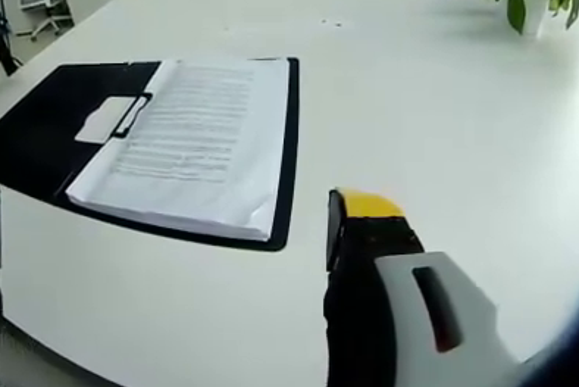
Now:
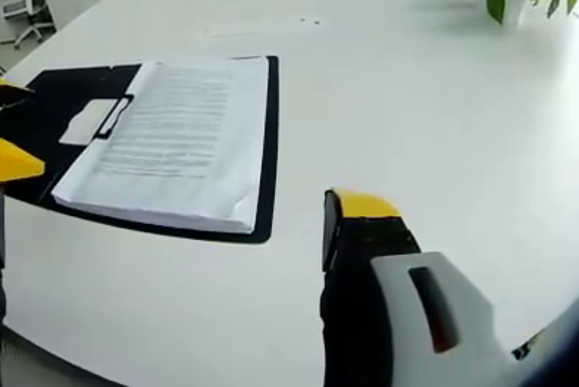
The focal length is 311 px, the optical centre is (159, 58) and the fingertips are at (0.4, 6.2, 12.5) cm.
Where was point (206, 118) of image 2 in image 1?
[225, 120]
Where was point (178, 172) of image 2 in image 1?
[196, 176]
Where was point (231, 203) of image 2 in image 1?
[249, 209]
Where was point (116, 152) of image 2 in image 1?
[133, 152]
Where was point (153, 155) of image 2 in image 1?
[171, 157]
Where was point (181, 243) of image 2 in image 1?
[195, 248]
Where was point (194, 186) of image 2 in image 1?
[212, 190]
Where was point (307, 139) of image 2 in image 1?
[326, 144]
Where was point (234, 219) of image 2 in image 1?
[251, 227]
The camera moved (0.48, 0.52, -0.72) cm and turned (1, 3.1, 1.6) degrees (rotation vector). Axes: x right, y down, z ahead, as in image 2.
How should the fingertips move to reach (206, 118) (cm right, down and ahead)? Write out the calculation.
Match in image 1: (225, 120)
Lens distortion: small
Corrected for the turn = (225, 120) rotated by (-1, -3.1, -1.6) degrees = (210, 123)
Shift in y = 123 − 118 = 5 px, too small to triangulate
Depth by eye ≈ 37.4 cm
Right of the camera ≈ 5.8 cm
Down from the camera ≈ 7.4 cm
From the fingertips = (right, down, depth) − fingertips = (5.8, 7.4, 37.4) − (0.4, 6.2, 12.5) = (5.4, 1.2, 24.9) cm
Between the fingers? no
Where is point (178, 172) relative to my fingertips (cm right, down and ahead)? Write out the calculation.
Match in image 1: (196, 176)
Lens distortion: small
Corrected for the turn = (196, 176) rotated by (-1, -3.1, -1.6) degrees = (183, 181)
Shift in y = 181 − 172 = 9 px, too small to triangulate
Depth by eye ≈ 30.2 cm
Right of the camera ≈ 2.0 cm
Down from the camera ≈ 11.7 cm
From the fingertips = (right, down, depth) − fingertips = (2.0, 11.7, 30.2) − (0.4, 6.2, 12.5) = (1.6, 5.5, 17.7) cm
Between the fingers? no
